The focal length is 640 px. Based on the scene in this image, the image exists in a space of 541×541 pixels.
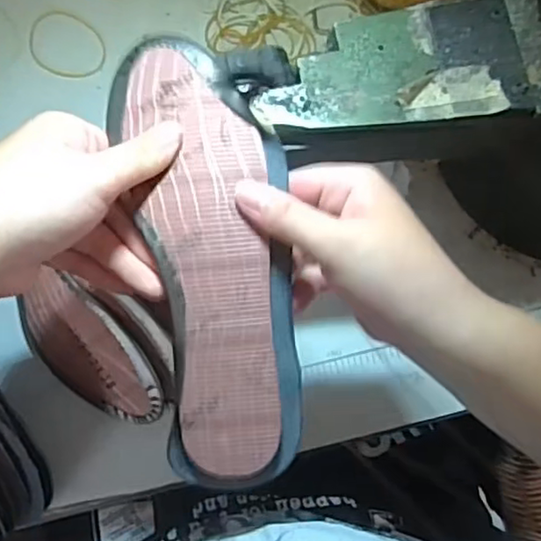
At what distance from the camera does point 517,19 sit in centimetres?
35.8

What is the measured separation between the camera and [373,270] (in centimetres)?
29.3

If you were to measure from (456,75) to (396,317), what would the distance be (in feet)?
0.482

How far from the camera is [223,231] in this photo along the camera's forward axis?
327mm

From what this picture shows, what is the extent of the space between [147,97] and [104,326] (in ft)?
0.613

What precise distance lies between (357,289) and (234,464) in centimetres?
12.3

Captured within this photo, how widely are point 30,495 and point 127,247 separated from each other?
0.747 ft

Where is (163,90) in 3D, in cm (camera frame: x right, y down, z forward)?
(-5.7, -9.6, 34.4)

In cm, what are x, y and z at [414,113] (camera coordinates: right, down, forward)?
(7.9, -8.5, 34.8)

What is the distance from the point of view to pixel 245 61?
34.1 centimetres

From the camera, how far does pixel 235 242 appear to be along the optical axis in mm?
328

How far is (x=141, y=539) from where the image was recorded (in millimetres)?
500

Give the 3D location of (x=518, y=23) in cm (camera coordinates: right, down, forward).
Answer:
(13.9, -13.9, 35.8)

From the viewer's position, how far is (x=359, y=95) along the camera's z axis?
350 mm

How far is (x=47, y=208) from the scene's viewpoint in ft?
0.897

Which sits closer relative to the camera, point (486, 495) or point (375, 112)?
point (375, 112)

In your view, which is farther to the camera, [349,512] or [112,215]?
[349,512]

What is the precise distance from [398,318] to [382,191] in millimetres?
65

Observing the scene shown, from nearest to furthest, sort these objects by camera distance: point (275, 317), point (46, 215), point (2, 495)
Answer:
point (46, 215)
point (275, 317)
point (2, 495)

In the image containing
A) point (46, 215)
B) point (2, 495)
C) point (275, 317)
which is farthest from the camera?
point (2, 495)

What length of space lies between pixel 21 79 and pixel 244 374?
0.366 m

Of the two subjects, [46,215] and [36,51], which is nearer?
[46,215]

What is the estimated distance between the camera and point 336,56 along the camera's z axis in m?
0.356
